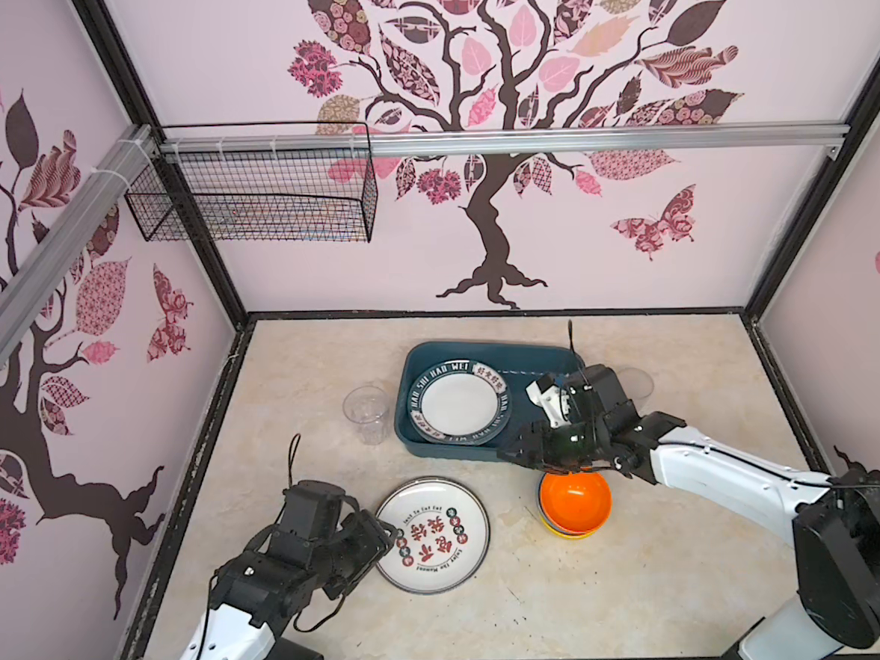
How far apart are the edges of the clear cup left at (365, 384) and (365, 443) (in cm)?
11.2
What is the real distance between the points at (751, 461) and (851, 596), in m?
0.14
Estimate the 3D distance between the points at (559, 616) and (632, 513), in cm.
21.9
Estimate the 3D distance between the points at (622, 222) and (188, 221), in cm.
85.6
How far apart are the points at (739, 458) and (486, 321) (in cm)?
75.3
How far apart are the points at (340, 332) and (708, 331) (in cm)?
82.0
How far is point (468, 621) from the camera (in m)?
0.83
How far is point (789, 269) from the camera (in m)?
1.15
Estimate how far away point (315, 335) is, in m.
1.21
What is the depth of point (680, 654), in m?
0.80
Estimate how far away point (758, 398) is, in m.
1.09
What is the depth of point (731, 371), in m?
1.14
